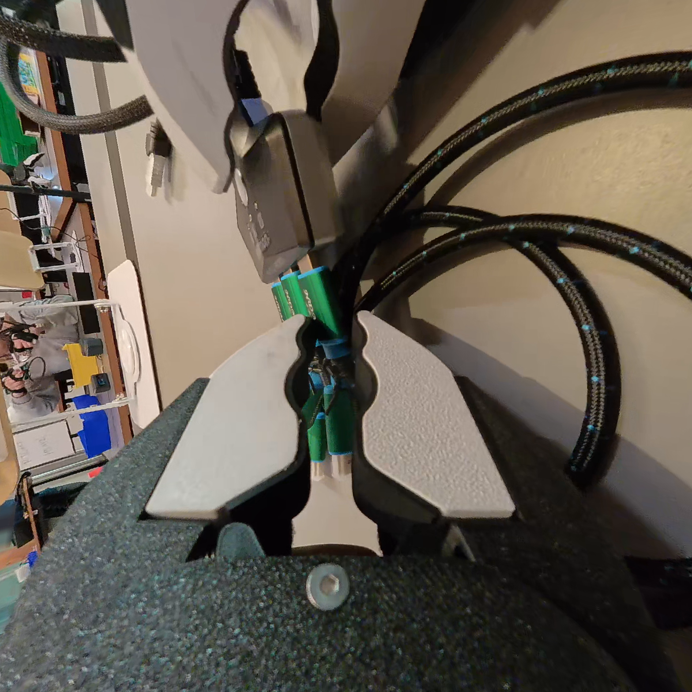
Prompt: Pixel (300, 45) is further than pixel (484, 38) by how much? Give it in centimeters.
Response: 5.5 cm

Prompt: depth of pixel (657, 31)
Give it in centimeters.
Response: 8.5 cm

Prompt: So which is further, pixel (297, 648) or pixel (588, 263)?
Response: pixel (588, 263)

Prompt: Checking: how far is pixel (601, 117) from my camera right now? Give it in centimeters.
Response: 9.4 cm

